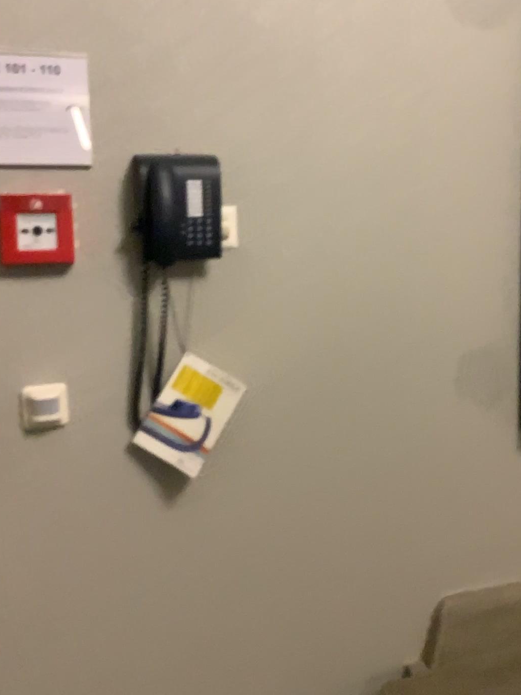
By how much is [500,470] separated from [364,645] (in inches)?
20.5

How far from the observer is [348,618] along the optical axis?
6.31 ft

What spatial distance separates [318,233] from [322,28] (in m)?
0.44

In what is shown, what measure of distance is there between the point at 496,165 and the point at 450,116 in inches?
6.2

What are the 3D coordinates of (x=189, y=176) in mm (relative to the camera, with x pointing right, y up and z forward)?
(-140, 338, 1595)

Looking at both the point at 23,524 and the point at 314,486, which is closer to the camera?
the point at 23,524

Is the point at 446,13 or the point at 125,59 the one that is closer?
the point at 125,59

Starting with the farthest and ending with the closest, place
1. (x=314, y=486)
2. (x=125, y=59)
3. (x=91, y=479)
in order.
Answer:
(x=314, y=486) > (x=91, y=479) > (x=125, y=59)

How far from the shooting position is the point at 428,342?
1880 mm

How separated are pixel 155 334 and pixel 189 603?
0.59 m

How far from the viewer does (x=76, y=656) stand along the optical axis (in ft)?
5.72

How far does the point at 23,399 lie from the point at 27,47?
68 centimetres

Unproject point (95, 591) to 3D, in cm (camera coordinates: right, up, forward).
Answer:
(-34, -50, 174)

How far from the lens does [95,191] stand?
1613 millimetres

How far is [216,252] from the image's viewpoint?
5.53 feet

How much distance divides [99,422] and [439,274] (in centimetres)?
83

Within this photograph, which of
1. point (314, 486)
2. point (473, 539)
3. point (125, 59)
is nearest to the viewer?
point (125, 59)

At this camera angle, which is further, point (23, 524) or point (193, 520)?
point (193, 520)

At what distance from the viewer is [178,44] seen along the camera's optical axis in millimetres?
1613

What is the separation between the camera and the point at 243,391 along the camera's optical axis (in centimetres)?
177

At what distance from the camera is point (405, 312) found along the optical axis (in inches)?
72.9

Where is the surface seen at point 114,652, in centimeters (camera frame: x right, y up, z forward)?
(-30, -63, 177)

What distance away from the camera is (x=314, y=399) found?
1817 millimetres
